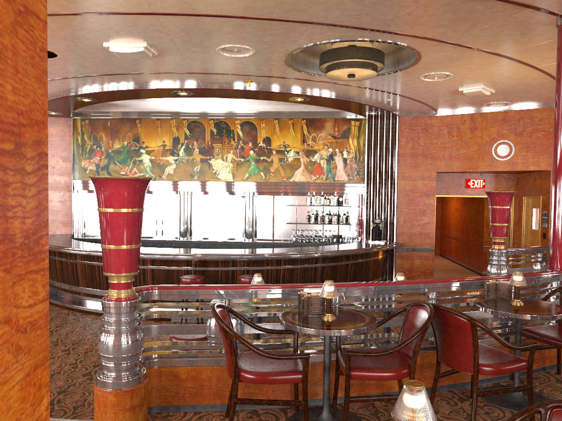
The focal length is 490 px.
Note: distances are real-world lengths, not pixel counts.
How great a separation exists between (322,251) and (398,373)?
4820mm

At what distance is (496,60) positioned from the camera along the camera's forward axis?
19.4 ft

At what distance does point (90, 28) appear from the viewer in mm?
4972

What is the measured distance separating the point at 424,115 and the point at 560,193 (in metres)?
5.39

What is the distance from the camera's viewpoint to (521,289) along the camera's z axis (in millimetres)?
4219

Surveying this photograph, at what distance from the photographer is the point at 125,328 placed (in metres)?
3.02

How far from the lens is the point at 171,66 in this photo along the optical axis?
6391 mm

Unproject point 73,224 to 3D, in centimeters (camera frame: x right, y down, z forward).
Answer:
(-451, 16, 1056)

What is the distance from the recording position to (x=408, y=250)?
32.0 ft

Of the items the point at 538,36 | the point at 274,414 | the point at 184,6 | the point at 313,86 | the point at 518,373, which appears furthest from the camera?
the point at 313,86

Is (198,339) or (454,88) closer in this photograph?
(198,339)

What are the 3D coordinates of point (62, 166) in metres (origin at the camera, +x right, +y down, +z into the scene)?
(-4.69, -1.08, 10.44)

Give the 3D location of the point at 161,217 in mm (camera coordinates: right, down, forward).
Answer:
(-2624, 14, 10650)

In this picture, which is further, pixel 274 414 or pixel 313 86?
pixel 313 86

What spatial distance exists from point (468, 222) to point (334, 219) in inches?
205

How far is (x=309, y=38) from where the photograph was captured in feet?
17.0

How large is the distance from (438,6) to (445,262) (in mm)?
11414

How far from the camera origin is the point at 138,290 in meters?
3.30

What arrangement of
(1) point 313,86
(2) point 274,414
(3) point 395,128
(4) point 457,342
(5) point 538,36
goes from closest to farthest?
1. (4) point 457,342
2. (2) point 274,414
3. (5) point 538,36
4. (1) point 313,86
5. (3) point 395,128

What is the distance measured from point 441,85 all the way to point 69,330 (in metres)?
6.43

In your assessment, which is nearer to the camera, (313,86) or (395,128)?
(313,86)

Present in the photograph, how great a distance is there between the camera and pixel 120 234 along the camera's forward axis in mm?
2977

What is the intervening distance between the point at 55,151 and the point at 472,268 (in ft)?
34.7
